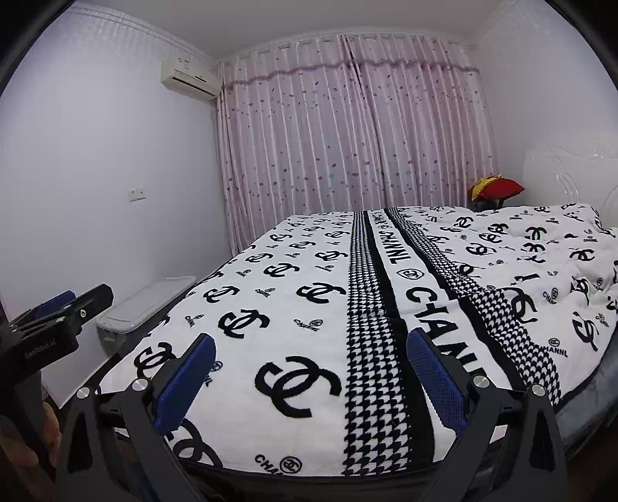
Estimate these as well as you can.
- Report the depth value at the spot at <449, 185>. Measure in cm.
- approximately 204.3 cm
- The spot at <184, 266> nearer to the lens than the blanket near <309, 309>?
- no
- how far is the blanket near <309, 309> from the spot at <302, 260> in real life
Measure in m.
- approximately 0.327 m
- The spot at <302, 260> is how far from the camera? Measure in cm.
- approximately 79.2 cm
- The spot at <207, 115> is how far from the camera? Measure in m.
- approximately 2.007 m
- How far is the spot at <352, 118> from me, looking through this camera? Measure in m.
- approximately 1.997 m
